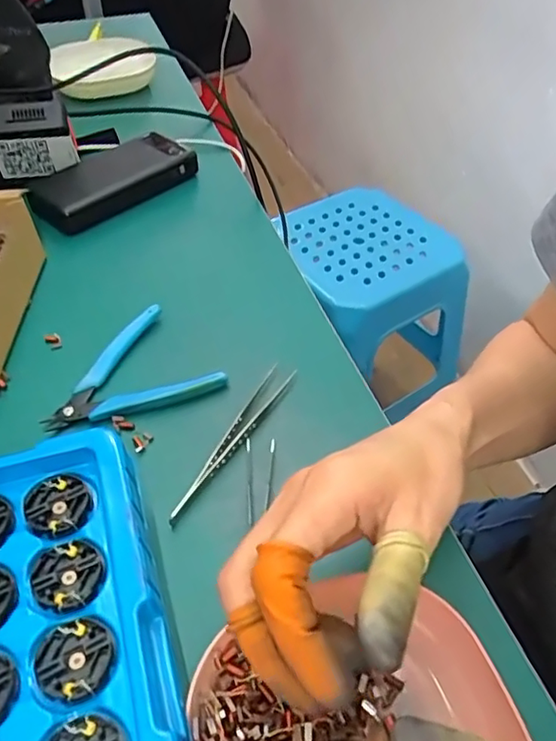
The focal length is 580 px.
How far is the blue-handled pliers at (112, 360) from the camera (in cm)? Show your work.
Opposite edges: (42, 425), (161, 310)
Physical span across the line of sight ≈ 11.5 cm
Span in the image = √((161 - 42)² + (425 - 310)²) = 165 px
Distance from the camera = focal length × physical span / span in the image = 580 × 11.5 / 165 = 40.4 cm
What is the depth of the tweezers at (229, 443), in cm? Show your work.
Opposite edges: (293, 372), (169, 522)
Physical span across the line of sight ≈ 12.2 cm
Span in the image = √((293 - 169)² + (522 - 372)²) = 195 px
Distance from the camera = focal length × physical span / span in the image = 580 × 12.2 / 195 = 36.3 cm
